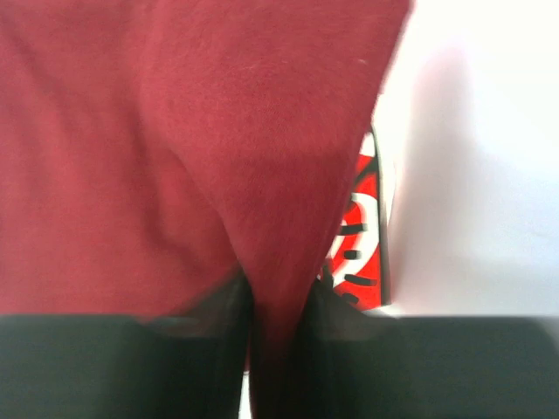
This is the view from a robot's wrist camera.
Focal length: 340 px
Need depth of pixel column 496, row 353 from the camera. about 3.2 centimetres
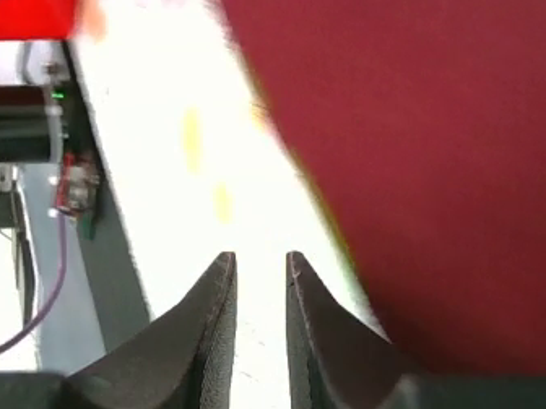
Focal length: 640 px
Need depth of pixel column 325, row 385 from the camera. about 7.4 centimetres
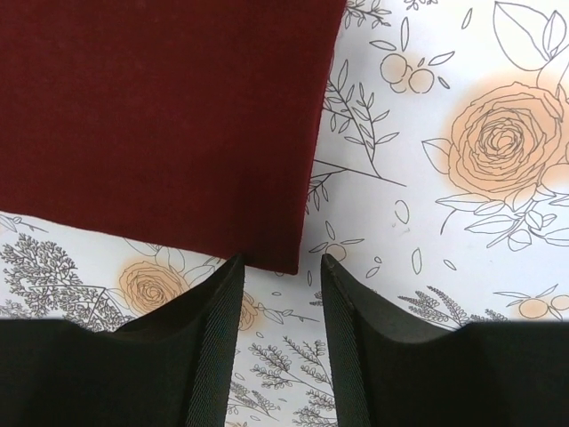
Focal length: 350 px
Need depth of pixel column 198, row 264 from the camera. about 16.9 centimetres
